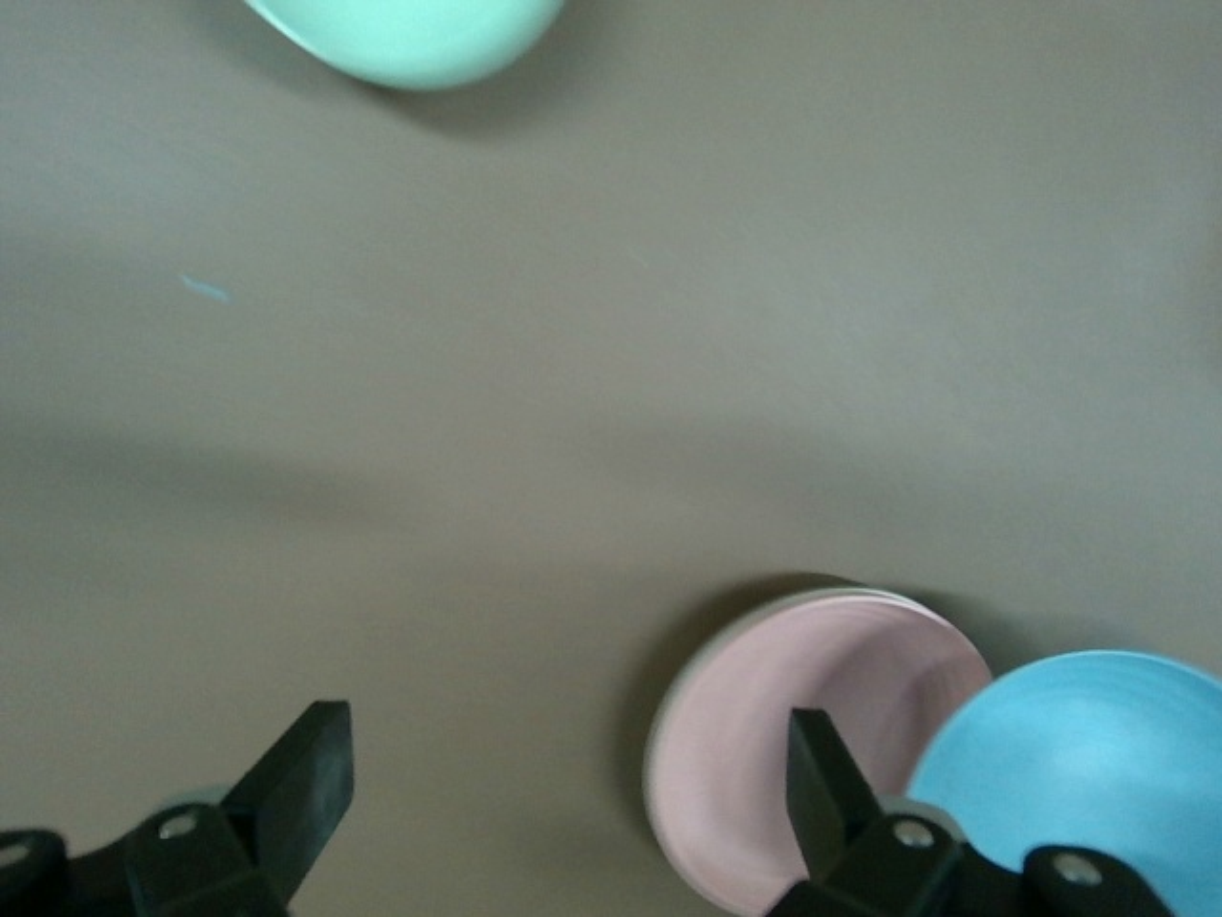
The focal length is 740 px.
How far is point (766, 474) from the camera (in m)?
0.39
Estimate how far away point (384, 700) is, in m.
0.38
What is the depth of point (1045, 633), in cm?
43.9
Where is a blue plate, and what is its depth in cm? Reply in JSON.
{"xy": [1089, 749], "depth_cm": 41.4}
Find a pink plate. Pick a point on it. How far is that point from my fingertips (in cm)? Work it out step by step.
Where the fingertips would meet: at (570, 746), depth ≈ 16.4 cm
Pink plate: at (871, 658), depth ≈ 40.2 cm
Ahead = object depth - fingertip depth = 40.2 - 16.4 = 23.8 cm
Right of the fingertips ≈ 14.9 cm
Down from the fingertips ≈ 4.2 cm
Total distance = √(ahead² + right² + down²) = √(23.8² + 14.9² + 4.2²) = 28.4 cm
